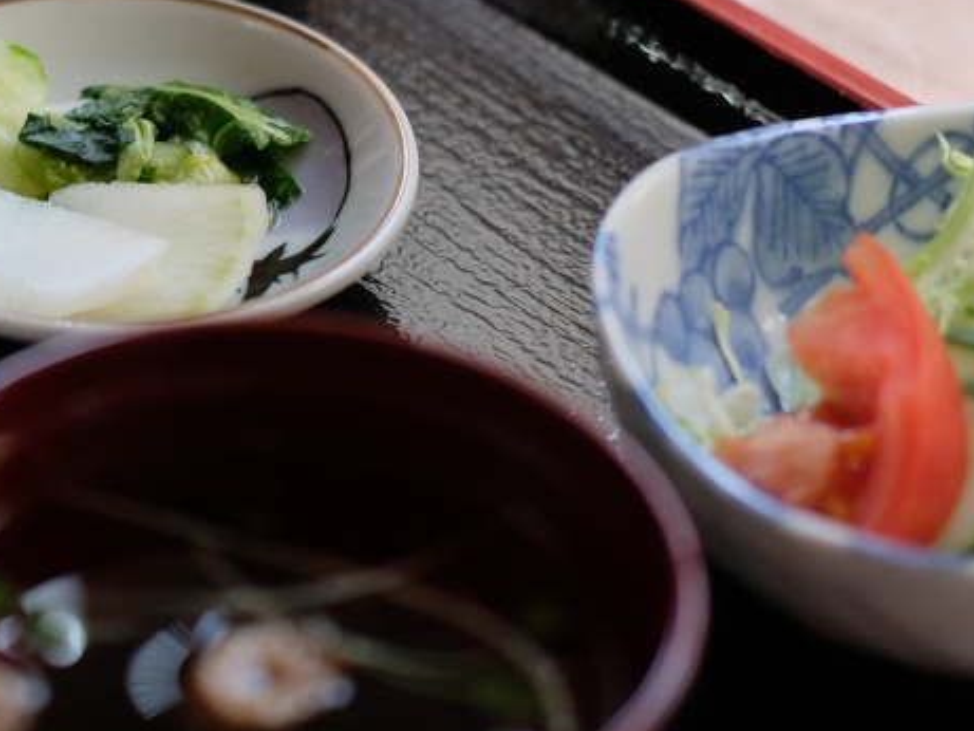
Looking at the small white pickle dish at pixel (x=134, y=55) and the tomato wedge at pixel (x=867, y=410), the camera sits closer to the tomato wedge.
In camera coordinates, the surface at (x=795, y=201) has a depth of 21.7 inches.
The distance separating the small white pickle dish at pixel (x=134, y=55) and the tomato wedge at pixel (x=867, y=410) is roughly 6.3 inches.
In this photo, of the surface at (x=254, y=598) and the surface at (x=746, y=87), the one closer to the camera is the surface at (x=254, y=598).
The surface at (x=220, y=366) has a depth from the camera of 19.2 inches.
